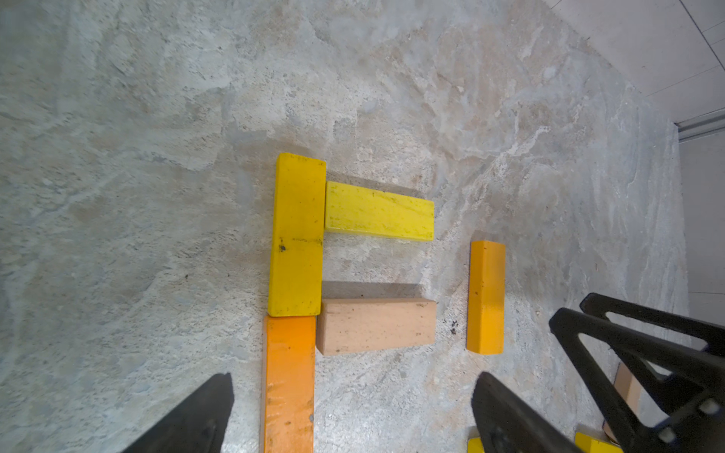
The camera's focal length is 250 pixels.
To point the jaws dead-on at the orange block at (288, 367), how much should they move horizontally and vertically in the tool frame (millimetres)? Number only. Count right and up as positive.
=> (-36, -37)
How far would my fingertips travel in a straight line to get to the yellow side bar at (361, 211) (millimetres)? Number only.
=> 97
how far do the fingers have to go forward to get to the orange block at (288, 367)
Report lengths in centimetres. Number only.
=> 3.4
